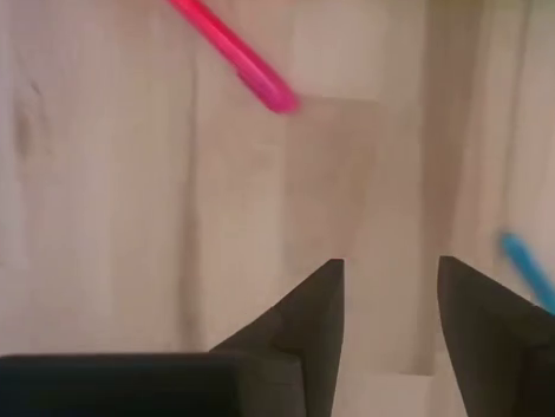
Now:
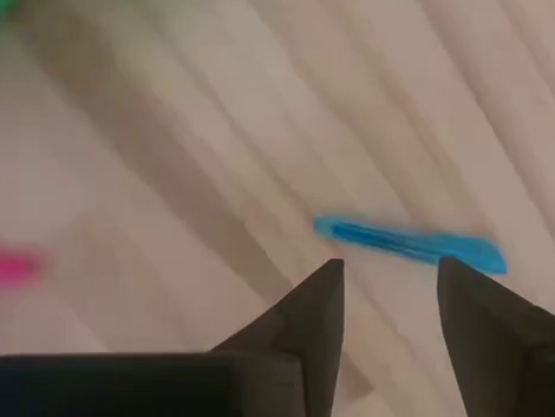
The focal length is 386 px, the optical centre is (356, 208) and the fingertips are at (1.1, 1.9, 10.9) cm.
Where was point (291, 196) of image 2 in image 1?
[502, 199]
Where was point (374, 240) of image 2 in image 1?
[527, 274]
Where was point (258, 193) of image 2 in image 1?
[485, 175]
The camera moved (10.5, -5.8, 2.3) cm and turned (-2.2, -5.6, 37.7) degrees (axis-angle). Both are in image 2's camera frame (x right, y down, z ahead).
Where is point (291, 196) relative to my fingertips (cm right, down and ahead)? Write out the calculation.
In image 1: (502, 199)
Lens distortion: small
Corrected for the turn = (502, 199) rotated by (2.2, 5.6, -37.7) degrees = (502, 81)
Parallax in x = 502 - 291 = 211 px
Pixels from centre = 502 - 356 = 146 px
Depth = (focal length * move right - pixels from centre * move ahead) / parallax = (386 * 10.5 - 146 * 2.3) / 211 = (4053 - 335.8) / 211 = 3717.2 / 211 = 17.6 cm
Right of the camera = (x - centre x) * depth / focal length = (291 - 356) * 17.6 / 386 = -3.0 cm
Down from the camera = (y - centre y) * depth / focal length = (196 - 208) * 17.6 / 386 = -0.5 cm
Offset = (right, down, depth) - fingertips = (-3.0, -0.5, 17.6) - (1.1, 1.9, 10.9) = (-4.1, -2.4, 6.7) cm
Between the fingers? no
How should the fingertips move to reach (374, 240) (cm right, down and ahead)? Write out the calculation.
In image 1: (527, 274)
Lens distortion: small
Corrected for the turn = (527, 274) rotated by (2.2, 5.6, -37.7) degrees = (572, 126)
Parallax in x = 572 - 374 = 198 px
Pixels from centre = 572 - 356 = 216 px
Depth = (focal length * move right - pixels from centre * move ahead) / parallax = (386 * 10.5 - 216 * 2.3) / 198 = (4053 - 496.8) / 198 = 3556.2 / 198 = 18.0 cm
Right of the camera = (x - centre x) * depth / focal length = (374 - 356) * 18.0 / 386 = 0.8 cm
Down from the camera = (y - centre y) * depth / focal length = (240 - 208) * 18.0 / 386 = 1.5 cm
Offset = (right, down, depth) - fingertips = (0.8, 1.5, 18.0) - (1.1, 1.9, 10.9) = (-0.3, -0.4, 7.1) cm
Between the fingers? no
